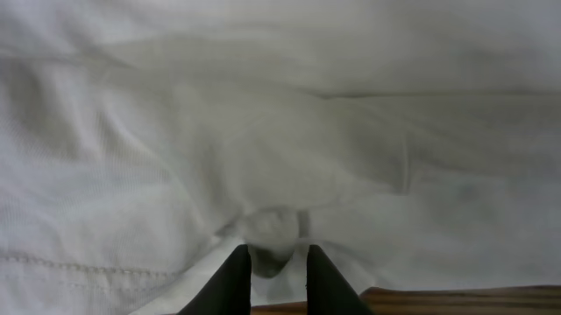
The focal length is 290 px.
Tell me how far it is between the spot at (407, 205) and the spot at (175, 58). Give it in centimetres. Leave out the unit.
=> 10
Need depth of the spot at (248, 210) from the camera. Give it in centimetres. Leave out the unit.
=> 10
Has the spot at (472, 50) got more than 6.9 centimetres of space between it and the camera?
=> Yes.
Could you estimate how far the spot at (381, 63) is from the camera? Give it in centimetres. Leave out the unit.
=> 9
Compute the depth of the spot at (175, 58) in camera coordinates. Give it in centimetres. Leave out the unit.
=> 9
